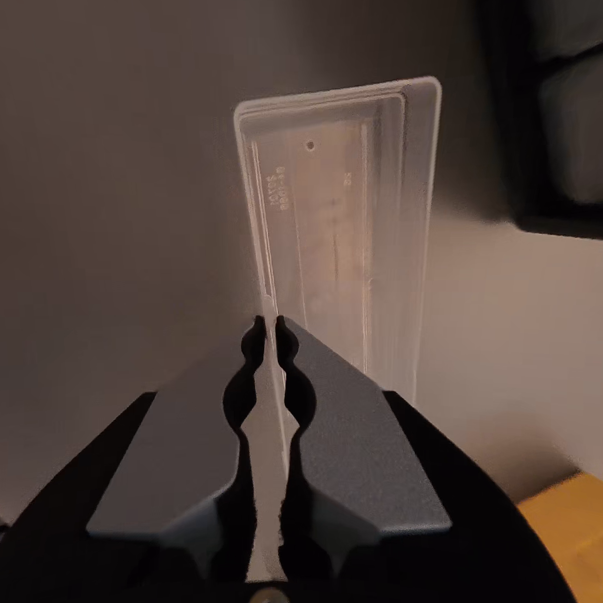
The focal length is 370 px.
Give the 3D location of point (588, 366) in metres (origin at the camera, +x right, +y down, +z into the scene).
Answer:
(0.202, 0.049, 0.278)

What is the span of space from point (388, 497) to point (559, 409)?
283 mm

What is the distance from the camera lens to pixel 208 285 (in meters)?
0.20

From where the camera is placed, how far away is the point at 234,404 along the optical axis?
9.3 cm

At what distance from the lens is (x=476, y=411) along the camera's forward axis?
10.59 inches

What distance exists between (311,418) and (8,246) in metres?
0.18

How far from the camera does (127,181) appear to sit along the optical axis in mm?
185

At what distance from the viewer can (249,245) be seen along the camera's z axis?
0.21 meters

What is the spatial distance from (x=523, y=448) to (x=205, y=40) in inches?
12.97

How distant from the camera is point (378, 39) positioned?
19.5 centimetres

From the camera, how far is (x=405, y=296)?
7.95 inches

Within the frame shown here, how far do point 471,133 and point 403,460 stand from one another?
0.641ft

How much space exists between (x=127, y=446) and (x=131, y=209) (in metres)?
0.14

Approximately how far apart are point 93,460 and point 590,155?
21.3 centimetres

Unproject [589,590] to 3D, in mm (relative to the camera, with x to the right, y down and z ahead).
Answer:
(181, 185, 228)

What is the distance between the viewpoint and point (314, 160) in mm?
140

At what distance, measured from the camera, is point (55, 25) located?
165mm

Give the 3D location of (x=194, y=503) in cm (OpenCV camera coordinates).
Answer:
(-2.0, 3.7, 6.2)
